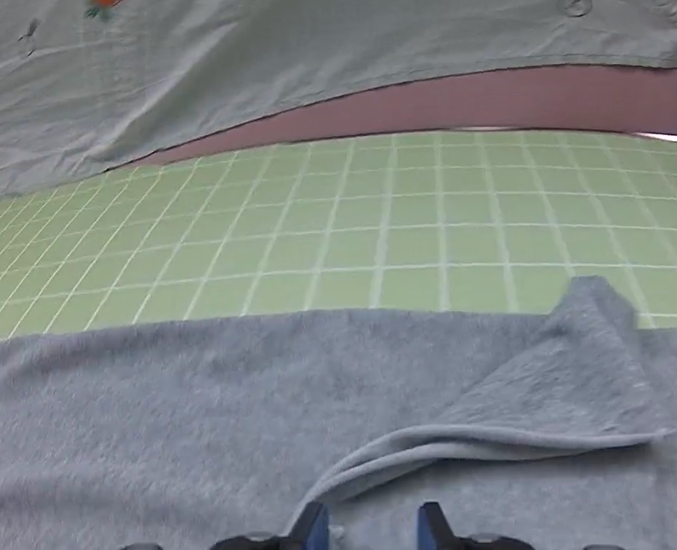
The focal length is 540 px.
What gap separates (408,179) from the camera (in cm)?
42.1

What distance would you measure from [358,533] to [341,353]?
9.2 centimetres

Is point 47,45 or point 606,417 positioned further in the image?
point 47,45

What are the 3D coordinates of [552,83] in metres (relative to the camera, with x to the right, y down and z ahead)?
(0.196, -0.190, 0.467)

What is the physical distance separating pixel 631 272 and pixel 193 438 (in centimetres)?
26.3

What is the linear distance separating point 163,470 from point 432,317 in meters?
0.148

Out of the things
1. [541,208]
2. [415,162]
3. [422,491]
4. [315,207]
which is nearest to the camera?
[422,491]

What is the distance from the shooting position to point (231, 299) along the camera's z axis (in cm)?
32.8

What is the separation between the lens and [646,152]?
425 mm

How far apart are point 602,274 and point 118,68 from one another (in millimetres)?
488

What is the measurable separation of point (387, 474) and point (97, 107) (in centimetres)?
51.6

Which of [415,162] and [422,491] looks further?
[415,162]

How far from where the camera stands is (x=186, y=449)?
0.764 ft

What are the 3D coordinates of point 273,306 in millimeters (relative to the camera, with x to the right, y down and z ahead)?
(-38, 18, 315)

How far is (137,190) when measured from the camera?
1.647 ft

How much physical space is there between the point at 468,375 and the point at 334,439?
0.222 feet

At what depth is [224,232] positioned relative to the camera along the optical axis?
398mm

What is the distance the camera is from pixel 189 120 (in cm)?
53.1

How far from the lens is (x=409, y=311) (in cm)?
27.1

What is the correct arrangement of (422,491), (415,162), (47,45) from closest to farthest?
1. (422,491)
2. (415,162)
3. (47,45)

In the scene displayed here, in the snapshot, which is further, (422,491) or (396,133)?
(396,133)

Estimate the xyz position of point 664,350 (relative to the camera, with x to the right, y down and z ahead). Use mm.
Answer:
(165, 32, 238)

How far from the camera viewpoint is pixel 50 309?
1.188ft
